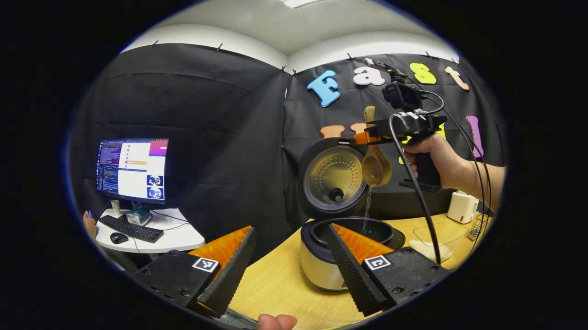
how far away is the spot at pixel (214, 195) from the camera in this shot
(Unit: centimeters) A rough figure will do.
Roughly 72 centimeters
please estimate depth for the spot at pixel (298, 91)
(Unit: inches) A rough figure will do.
Roughly 40 inches
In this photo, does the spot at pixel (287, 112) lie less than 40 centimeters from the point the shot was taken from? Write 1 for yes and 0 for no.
0
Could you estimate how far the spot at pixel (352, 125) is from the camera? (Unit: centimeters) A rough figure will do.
Roughly 78 centimeters
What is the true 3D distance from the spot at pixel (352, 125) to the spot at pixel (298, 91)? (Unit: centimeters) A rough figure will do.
Roughly 56 centimeters
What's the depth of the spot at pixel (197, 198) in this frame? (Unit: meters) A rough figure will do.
Roughly 0.66 meters
